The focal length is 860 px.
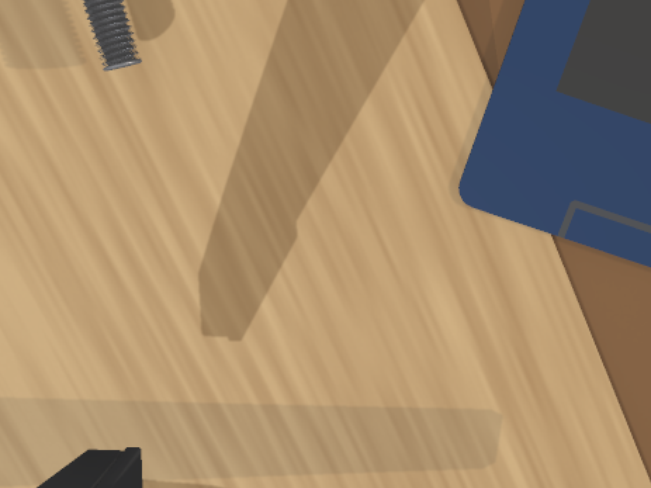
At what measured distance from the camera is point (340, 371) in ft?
0.481

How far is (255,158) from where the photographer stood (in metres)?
0.139

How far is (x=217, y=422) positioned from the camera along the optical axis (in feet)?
0.496

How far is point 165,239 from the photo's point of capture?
0.144m

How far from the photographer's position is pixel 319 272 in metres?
0.143

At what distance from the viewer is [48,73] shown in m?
0.140

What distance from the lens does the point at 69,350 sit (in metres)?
0.151

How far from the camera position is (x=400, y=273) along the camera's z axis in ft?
0.464

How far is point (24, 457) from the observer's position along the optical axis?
0.157 m
